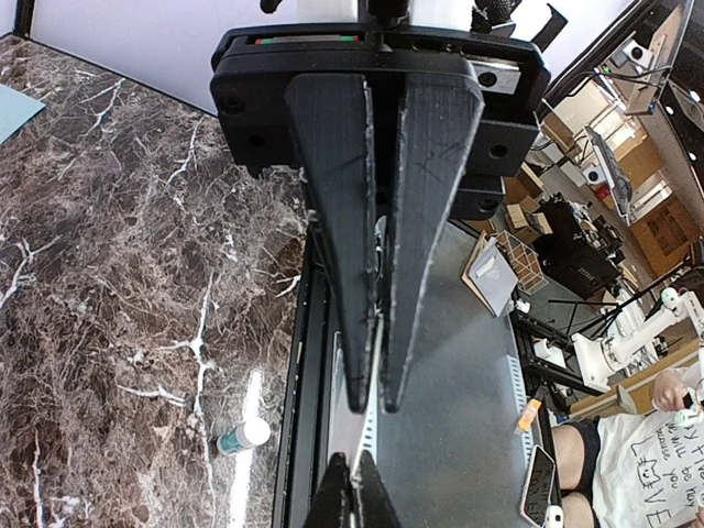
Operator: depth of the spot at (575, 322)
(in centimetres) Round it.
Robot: About 306 centimetres from the camera.
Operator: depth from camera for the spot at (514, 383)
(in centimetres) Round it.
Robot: That's 66 centimetres.
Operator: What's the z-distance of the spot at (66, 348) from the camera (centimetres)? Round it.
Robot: Looks like 30 centimetres.
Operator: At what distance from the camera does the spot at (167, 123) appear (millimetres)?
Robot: The depth is 544 millimetres.
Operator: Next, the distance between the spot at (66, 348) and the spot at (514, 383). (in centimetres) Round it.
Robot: Just about 72 centimetres.
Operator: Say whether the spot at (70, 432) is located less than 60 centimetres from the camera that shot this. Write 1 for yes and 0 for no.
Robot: 1
